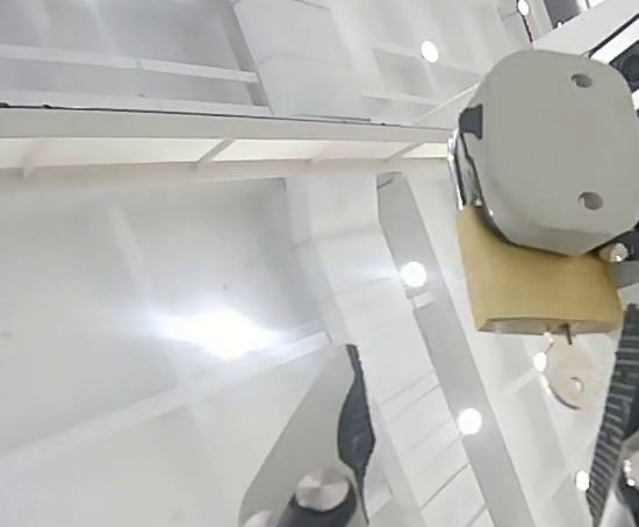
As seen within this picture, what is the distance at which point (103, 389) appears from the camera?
10.071ft

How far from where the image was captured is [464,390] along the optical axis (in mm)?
4683

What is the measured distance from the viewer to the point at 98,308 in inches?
125.99

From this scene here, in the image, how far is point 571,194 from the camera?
142 mm

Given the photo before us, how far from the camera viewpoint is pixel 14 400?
282.1 cm

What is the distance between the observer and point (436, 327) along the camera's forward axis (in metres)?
4.760

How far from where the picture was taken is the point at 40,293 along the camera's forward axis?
10.094 feet

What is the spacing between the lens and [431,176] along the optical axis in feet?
16.740
